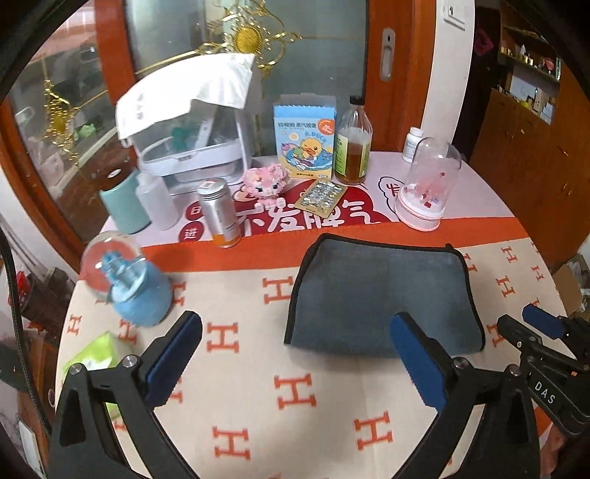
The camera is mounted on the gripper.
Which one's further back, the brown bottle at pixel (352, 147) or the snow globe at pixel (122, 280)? I'd go with the brown bottle.
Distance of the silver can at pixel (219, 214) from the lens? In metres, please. Somewhere near 0.328 metres.
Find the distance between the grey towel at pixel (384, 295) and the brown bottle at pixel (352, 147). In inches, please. 11.3 inches or so.
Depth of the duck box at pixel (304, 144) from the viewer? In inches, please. It's about 17.1 inches away.
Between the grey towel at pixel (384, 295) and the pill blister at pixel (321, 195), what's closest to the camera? The grey towel, it seems.
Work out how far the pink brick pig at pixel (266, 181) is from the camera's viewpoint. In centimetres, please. Its depth is about 39.5 centimetres.
